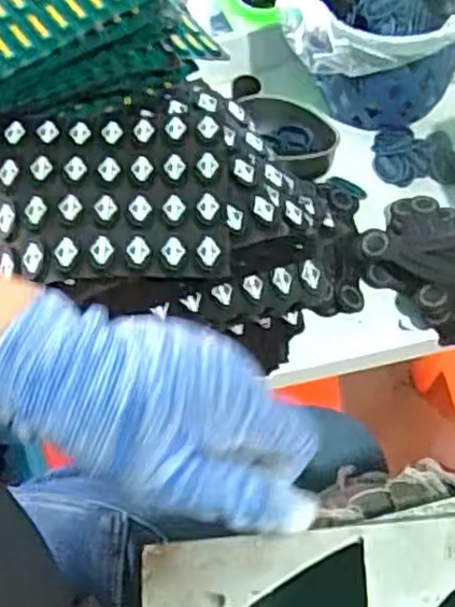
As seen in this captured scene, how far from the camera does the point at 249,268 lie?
1.768 ft

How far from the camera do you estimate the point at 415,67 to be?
711mm

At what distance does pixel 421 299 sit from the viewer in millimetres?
641

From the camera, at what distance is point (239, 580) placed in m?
0.315

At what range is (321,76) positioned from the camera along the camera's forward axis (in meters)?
0.761

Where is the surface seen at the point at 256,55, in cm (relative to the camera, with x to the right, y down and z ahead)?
(3.3, -25.7, 82.6)

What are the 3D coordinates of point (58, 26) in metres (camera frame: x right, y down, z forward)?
(-0.118, -0.194, 0.572)

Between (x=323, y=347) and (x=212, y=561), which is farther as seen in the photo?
(x=323, y=347)

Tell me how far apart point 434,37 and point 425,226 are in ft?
0.537

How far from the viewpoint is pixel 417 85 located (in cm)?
73.9

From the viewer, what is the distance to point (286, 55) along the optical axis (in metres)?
0.794

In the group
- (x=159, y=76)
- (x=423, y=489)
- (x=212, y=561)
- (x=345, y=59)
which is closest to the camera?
(x=212, y=561)

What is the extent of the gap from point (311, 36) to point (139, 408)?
53.1 cm

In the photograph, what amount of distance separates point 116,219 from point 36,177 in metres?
0.072

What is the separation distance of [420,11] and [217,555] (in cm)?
59.1

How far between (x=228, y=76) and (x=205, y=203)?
39.2cm

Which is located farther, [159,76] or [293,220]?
[159,76]

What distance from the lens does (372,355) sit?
663 mm

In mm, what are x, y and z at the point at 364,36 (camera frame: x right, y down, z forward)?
(123, -233, 691)

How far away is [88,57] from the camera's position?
1.919 feet

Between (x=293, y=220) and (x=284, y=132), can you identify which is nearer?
(x=293, y=220)

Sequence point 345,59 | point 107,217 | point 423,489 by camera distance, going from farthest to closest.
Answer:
point 345,59 → point 107,217 → point 423,489

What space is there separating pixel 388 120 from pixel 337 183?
9.1 cm
